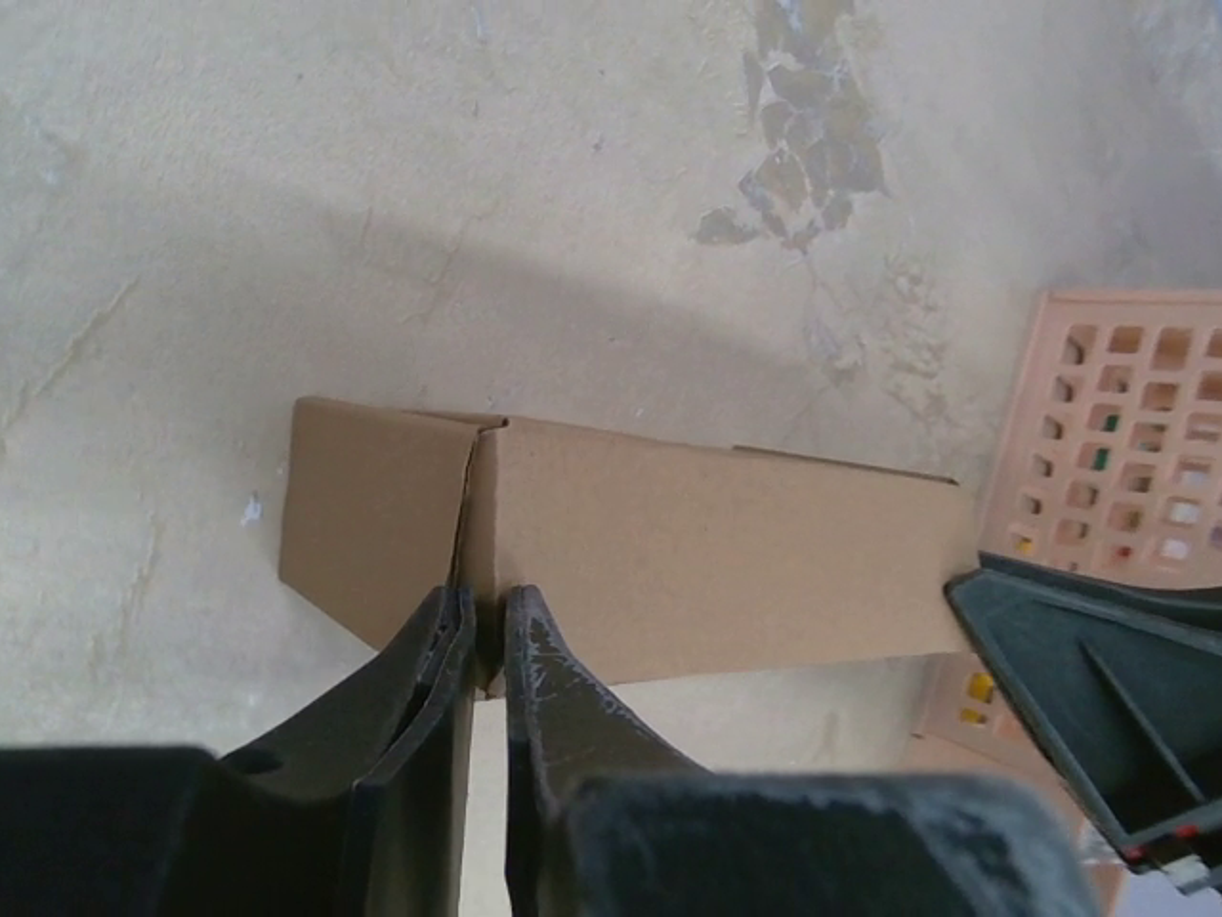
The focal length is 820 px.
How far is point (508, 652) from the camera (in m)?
0.109
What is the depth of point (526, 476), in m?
0.151
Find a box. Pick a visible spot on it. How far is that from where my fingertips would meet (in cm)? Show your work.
Where the fingertips would meet: pixel (488, 605), depth ≈ 14.8 cm
Box: pixel (718, 558), depth ≈ 18.0 cm
Forward = object depth - fingertip depth = 18.0 - 14.8 = 3.2 cm
Right of the fingertips ≈ 4.9 cm
Down from the fingertips ≈ -0.5 cm
Straight-line distance = √(forward² + right² + down²) = √(3.2² + 4.9² + (-0.5)²) = 5.9 cm
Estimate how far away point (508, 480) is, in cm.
14.8
